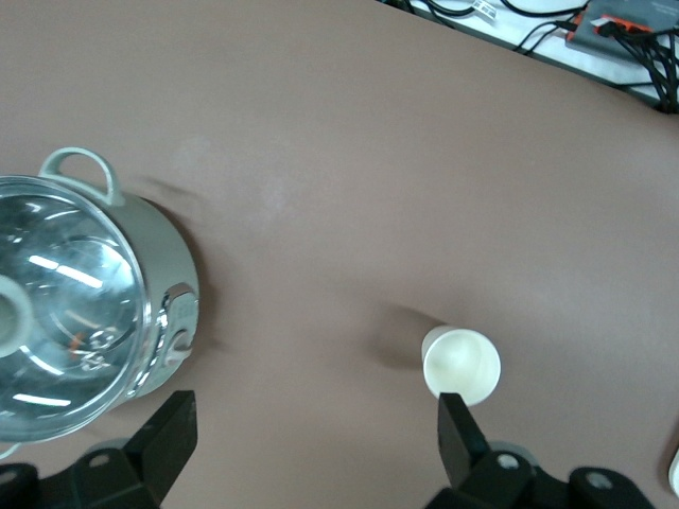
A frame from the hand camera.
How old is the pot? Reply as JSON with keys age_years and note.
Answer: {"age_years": null, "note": "can't tell the pot's age from a photo"}
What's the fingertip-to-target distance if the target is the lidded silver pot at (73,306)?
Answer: approx. 16.1 inches
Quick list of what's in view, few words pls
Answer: Pot with glass lid, white cup, cables, grey device, black gripper
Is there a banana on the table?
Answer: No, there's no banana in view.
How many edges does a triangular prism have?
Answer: A triangular prism has nine edges.
